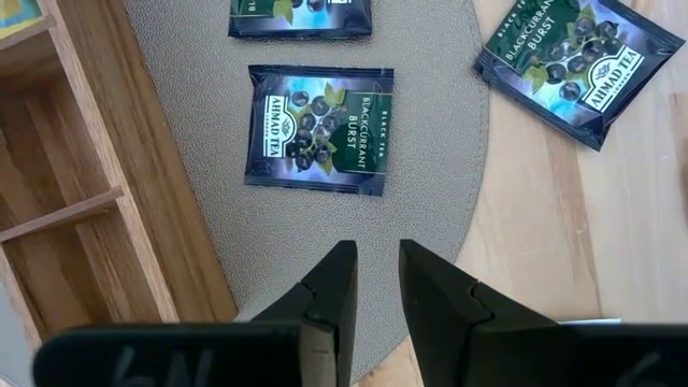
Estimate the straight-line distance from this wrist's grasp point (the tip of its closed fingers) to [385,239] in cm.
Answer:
7.8

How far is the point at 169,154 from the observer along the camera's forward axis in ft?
0.609

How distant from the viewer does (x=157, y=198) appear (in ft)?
0.543

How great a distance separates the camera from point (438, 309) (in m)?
0.071

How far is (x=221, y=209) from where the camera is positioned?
7.69 inches

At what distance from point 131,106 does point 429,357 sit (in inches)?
6.79

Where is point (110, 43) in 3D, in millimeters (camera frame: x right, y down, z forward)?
(-116, -75, 169)

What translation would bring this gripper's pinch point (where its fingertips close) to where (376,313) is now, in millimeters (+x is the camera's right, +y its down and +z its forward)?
(6, 45, 82)

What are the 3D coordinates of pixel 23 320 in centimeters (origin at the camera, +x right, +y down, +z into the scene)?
(-15.2, 5.8, 16.2)

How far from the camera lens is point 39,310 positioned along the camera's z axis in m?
0.167

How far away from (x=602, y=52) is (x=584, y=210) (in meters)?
0.078

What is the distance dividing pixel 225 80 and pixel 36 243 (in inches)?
4.92

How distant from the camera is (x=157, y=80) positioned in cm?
19.2

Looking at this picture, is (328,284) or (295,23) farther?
(295,23)

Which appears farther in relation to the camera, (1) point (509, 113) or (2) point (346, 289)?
(1) point (509, 113)

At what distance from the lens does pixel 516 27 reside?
0.170 metres

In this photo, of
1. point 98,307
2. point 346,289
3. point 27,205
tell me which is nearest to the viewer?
point 346,289

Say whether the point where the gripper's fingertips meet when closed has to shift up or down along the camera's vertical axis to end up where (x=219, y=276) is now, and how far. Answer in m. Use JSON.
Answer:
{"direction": "down", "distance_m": 0.026}

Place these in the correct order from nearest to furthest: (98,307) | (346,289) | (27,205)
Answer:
(346,289) < (27,205) < (98,307)

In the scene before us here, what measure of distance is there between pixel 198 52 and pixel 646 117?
23.4cm

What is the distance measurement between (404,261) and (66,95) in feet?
0.692

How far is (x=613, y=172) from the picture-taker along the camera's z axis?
0.174 meters

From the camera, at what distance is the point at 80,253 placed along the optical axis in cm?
19.3

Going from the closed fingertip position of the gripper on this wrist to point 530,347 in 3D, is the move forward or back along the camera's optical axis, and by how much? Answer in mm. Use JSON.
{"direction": "back", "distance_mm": 67}

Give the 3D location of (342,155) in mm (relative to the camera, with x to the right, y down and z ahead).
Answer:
(-2, -22, 182)

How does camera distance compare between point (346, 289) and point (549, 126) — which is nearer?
point (346, 289)
